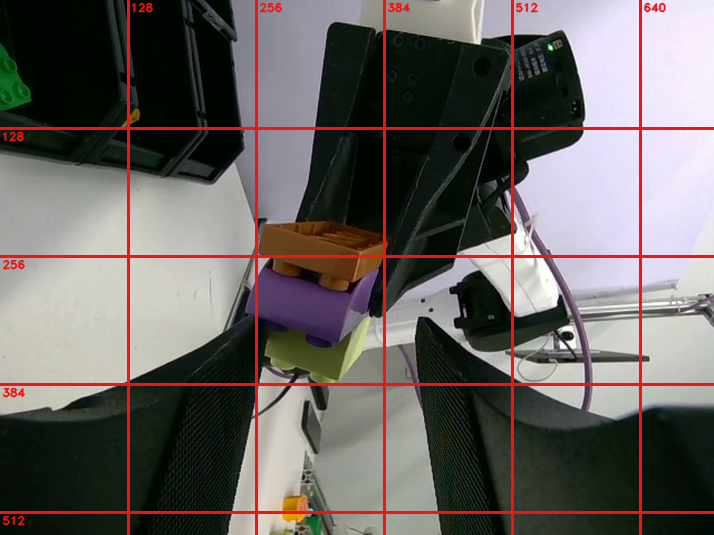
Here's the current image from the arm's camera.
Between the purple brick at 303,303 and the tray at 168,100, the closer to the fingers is the purple brick.
